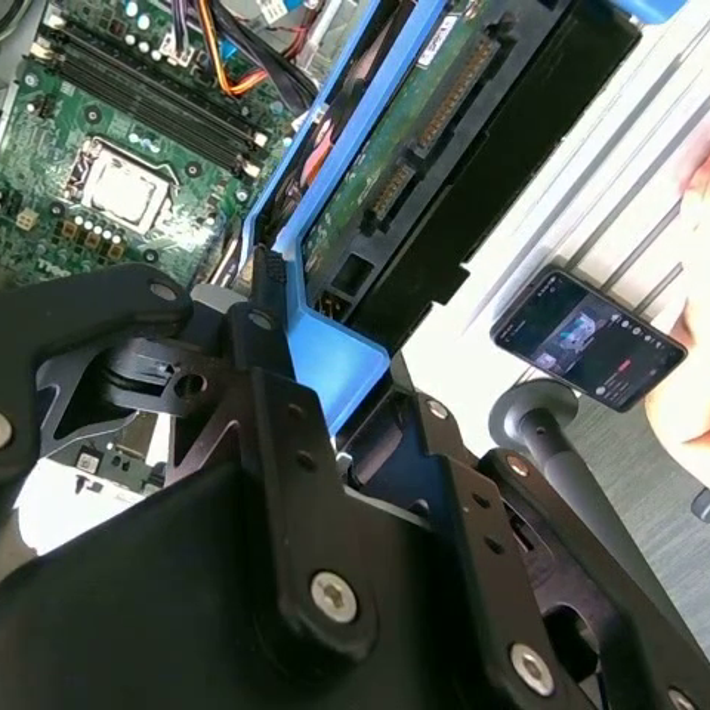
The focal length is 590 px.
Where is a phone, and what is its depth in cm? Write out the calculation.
Pixel: (561, 326)
Edges: (564, 382), (613, 302)
Size in the image = √((613 − 564)² + (382 − 302)²) = 94 px
Physical size ≈ 7.8 cm
Distance from the camera = focal length × physical size / size in the image = 590 × 7.8 / 94 = 49.0 cm
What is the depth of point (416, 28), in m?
0.13
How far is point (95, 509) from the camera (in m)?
0.36
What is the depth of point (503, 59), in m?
0.10
